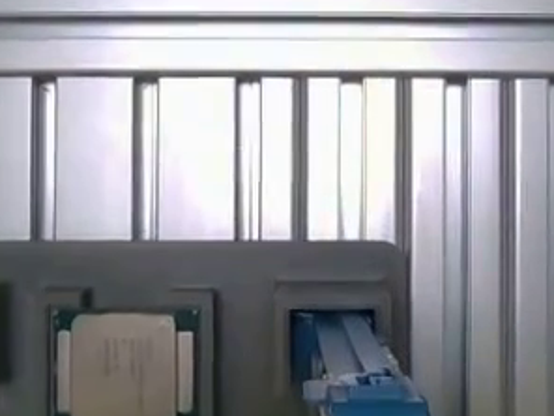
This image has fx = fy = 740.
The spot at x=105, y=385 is 23 millimeters above the table.
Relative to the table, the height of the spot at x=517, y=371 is 0 millimeters.
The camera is 282 millimeters above the table.
